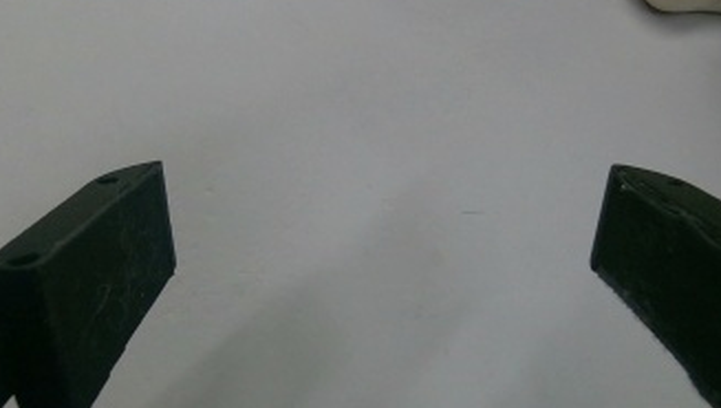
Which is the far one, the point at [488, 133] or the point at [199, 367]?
Looks like the point at [488, 133].
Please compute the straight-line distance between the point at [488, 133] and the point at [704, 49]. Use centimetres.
It's about 14.9 cm.
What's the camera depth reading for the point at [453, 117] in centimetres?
19.7 cm.
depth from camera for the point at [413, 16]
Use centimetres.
It's 22.7 cm away.
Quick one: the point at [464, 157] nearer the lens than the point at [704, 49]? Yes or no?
Yes.
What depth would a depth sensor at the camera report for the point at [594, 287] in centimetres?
Maybe 16.6 cm.
